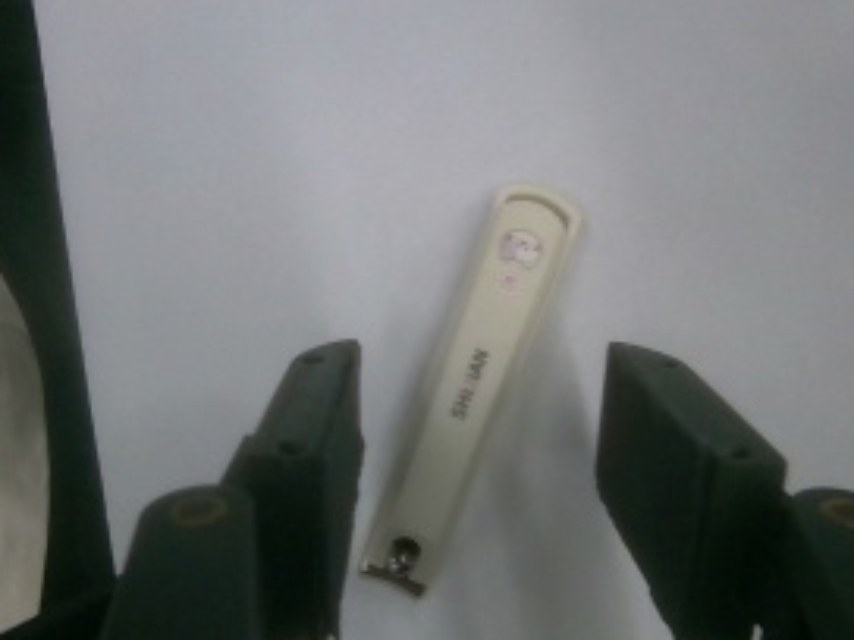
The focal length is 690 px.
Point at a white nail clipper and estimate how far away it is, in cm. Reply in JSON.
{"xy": [519, 258], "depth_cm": 12.1}
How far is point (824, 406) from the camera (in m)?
0.118
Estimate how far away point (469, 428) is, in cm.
11.7
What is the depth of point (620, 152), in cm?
12.4
